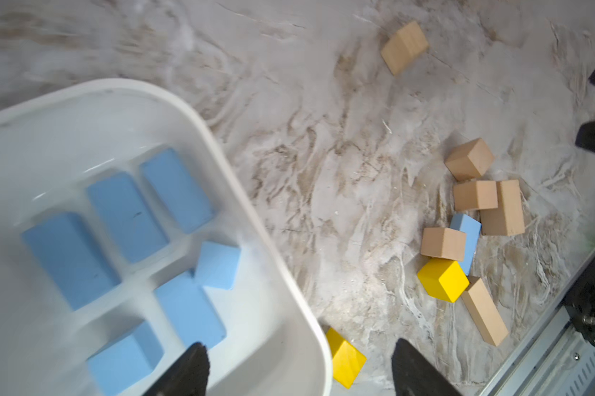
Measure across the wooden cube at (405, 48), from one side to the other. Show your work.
Real span ≈ 3.2 cm
Edges: (393, 35), (414, 58)
Span in pixels = sqrt((414 - 393)^2 + (58 - 35)^2) = 31 px
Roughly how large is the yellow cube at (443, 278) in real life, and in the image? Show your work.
Real span ≈ 4.3 cm
Edges: (428, 294), (458, 264)
Span in pixels = sqrt((458 - 428)^2 + (294 - 264)^2) = 42 px
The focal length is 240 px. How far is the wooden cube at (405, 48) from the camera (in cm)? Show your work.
Depth = focal length * real span / span in pixels = 240 * 3.2 / 31 = 24.8 cm
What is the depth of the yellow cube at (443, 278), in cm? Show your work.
Depth = focal length * real span / span in pixels = 240 * 4.3 / 42 = 24.6 cm
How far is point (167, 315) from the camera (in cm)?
18.1
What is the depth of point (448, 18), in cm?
30.4
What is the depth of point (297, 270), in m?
0.229
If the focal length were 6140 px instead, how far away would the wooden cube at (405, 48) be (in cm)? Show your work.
Depth = focal length * real span / span in pixels = 6140 * 3.2 / 31 = 633.8 cm
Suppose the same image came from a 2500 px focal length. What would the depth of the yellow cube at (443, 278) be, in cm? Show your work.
Depth = focal length * real span / span in pixels = 2500 * 4.3 / 42 = 256.0 cm
